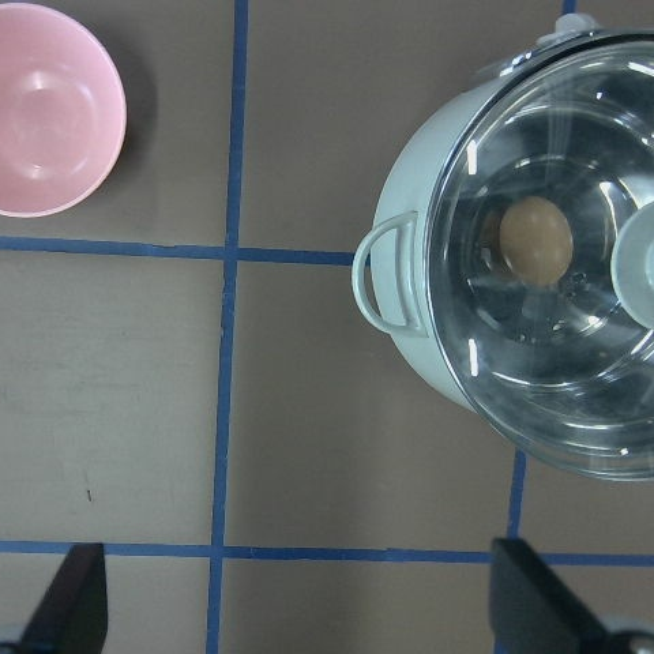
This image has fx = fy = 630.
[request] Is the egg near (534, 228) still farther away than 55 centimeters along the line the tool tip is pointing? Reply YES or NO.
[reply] NO.
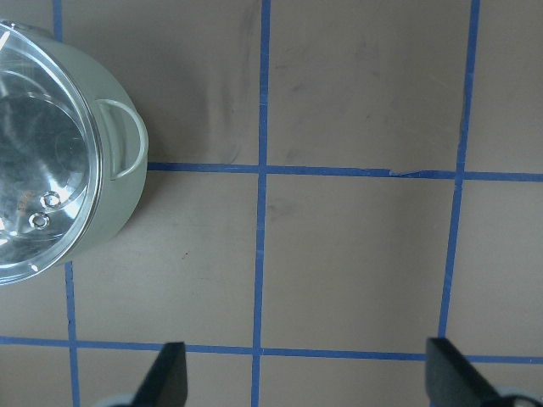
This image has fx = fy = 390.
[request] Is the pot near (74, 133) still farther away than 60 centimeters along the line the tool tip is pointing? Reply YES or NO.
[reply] NO.
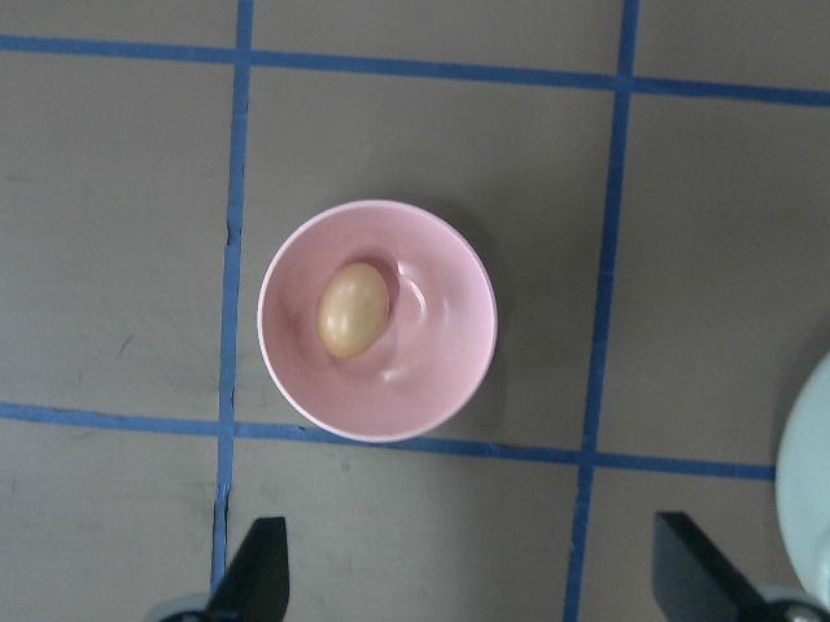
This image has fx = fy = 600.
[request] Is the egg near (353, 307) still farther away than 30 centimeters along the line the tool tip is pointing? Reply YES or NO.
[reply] NO.
